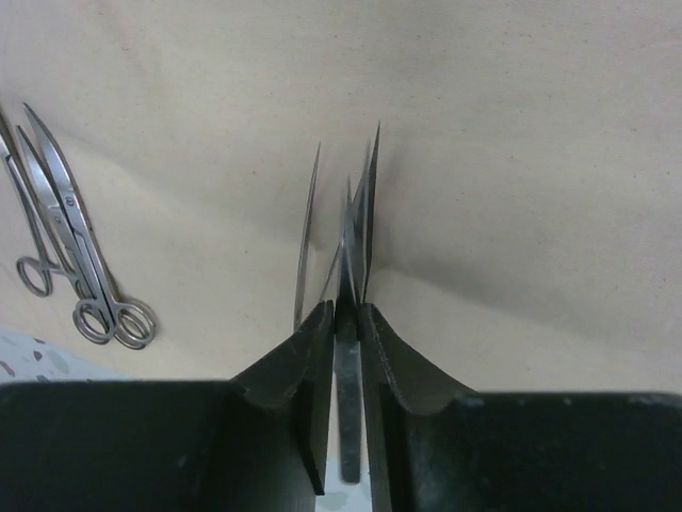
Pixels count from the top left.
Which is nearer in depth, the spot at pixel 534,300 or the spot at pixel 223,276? For the spot at pixel 534,300 versus the spot at pixel 223,276, closer to the camera is the spot at pixel 534,300.
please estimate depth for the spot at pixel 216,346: The camera depth at the spot at pixel 216,346 is 23.6 cm.
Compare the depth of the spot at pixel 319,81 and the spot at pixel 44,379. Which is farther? Comparing the spot at pixel 319,81 with the spot at pixel 44,379, the object at greater depth is the spot at pixel 44,379.
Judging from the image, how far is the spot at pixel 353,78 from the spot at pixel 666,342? Measured point to point, the spot at pixel 353,78 and the spot at pixel 666,342 are 14.5 cm apart.
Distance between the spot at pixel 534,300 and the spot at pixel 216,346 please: The actual distance between the spot at pixel 534,300 and the spot at pixel 216,346 is close to 16.7 cm.
